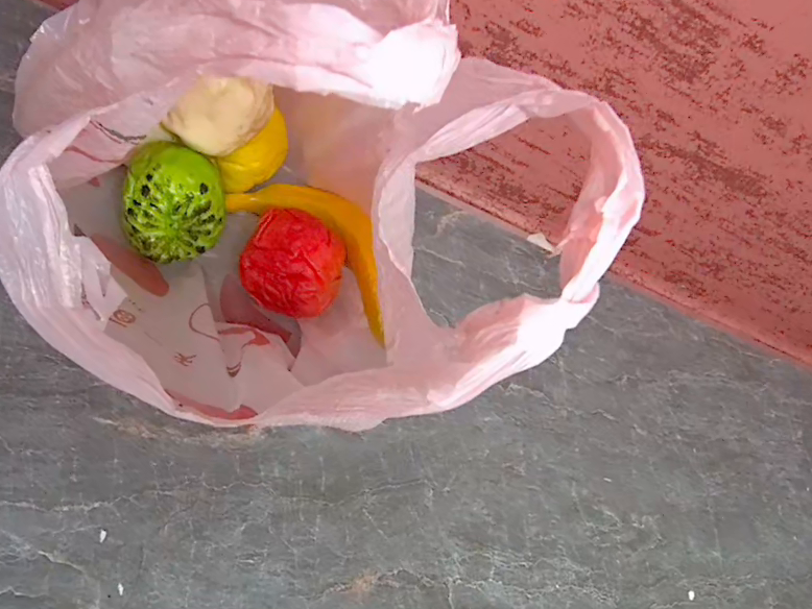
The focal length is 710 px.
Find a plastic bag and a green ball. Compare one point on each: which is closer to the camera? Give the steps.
Plastic bag: at (278, 11), depth ≈ 16.4 cm
Green ball: at (173, 198), depth ≈ 44.6 cm
Depths: 16.4 < 44.6
Closer: plastic bag
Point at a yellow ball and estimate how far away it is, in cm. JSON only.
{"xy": [249, 176], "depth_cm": 51.9}
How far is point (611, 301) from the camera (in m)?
0.67
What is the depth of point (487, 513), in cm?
49.6
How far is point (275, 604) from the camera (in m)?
0.41
